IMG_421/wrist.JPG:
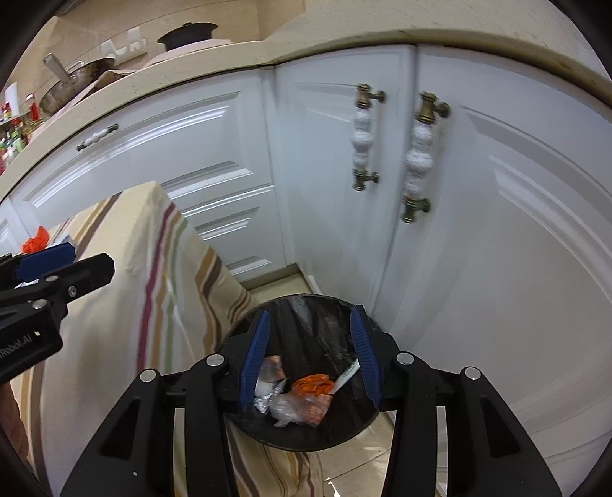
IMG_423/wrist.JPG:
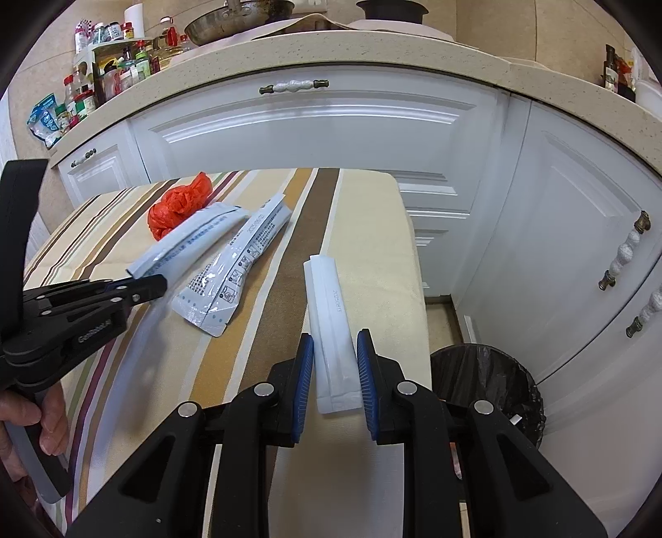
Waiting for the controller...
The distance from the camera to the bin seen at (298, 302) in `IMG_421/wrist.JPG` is 41.7 cm.
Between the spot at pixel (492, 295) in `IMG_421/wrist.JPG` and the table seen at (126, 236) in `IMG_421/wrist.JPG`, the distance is 36.5 cm.
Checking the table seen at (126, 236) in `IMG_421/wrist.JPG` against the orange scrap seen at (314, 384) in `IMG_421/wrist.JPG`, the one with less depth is the table.
